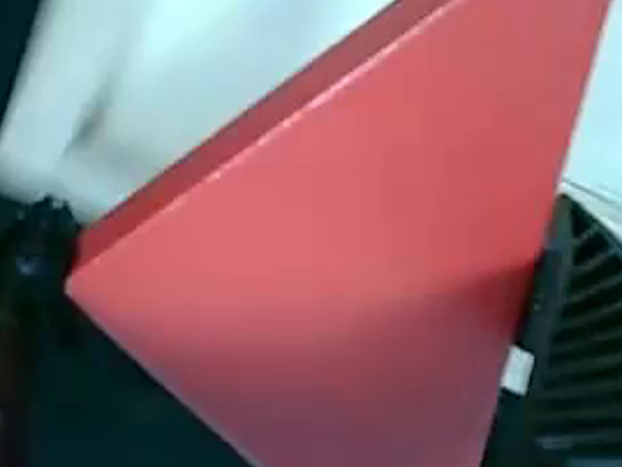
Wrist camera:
In this photo, does the spot at 123,361 lie less than 29 cm from the point the shot was taken from?
A) No B) Yes
Answer: B
Of the spot at 63,12 and the spot at 105,384, which lies nearer to the camera?
A) the spot at 63,12 B) the spot at 105,384
Answer: A
Now find how far the spot at 75,144 is from the spot at 63,12. Give it in cm.
Answer: 2.4 cm
how far apart the spot at 56,410 and the spot at 227,93
A) 8.2 cm B) 14.4 cm C) 2.7 cm D) 4.7 cm
Answer: A
Is it the spot at 75,144 or the spot at 1,424 that's closer to the camera?
A) the spot at 75,144 B) the spot at 1,424
Answer: B
At what distance from the camera does the spot at 227,93 appear?
A) 16.4 cm B) 25.2 cm
Answer: A
